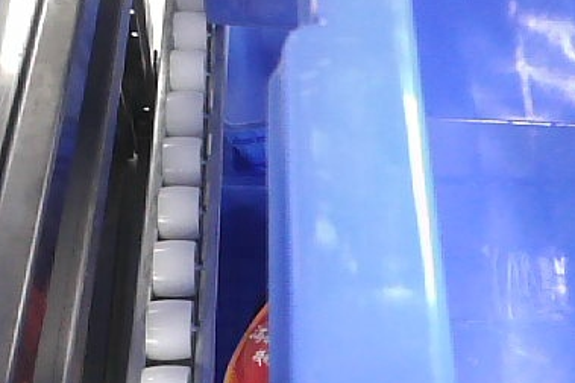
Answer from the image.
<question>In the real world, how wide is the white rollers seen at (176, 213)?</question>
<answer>2.2 centimeters</answer>
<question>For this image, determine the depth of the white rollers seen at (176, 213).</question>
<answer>40.9 centimeters</answer>
